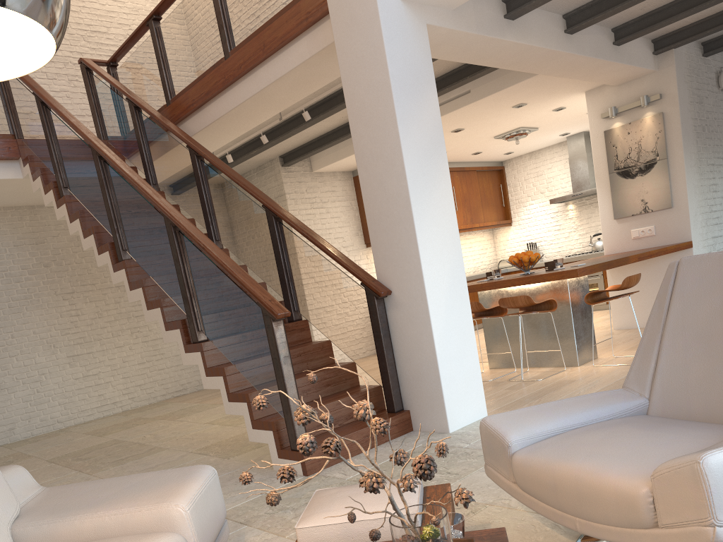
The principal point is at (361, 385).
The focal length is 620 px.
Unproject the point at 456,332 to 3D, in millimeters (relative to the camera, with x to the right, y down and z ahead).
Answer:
(669, -378, 4334)

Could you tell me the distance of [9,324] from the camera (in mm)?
7669

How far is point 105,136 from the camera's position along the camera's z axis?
274 inches

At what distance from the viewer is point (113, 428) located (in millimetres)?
7281

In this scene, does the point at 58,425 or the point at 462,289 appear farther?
the point at 58,425

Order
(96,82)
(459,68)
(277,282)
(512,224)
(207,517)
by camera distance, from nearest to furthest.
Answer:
(207,517) → (277,282) → (459,68) → (96,82) → (512,224)

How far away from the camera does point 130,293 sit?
206 inches

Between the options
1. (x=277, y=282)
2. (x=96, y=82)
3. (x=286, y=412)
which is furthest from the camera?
(x=96, y=82)

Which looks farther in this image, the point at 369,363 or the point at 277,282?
the point at 277,282

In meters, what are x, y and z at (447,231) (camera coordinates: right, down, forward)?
(0.60, -1.07, 4.27)

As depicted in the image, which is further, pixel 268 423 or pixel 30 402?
pixel 30 402

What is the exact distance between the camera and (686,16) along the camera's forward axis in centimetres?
547

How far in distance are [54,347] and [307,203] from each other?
3937mm

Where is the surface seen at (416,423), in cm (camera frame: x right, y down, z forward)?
(40, 28, 451)

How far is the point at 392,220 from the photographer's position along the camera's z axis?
13.8 ft

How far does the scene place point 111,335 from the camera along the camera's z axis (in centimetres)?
850

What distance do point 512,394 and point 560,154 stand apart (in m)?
6.89

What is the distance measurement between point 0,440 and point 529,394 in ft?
21.0

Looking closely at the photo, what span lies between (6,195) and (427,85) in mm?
5395

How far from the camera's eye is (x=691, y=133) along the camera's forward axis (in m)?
6.70

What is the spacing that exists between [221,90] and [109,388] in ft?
14.9

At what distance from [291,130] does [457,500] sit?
258 inches

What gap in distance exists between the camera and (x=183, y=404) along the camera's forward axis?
8.24 meters
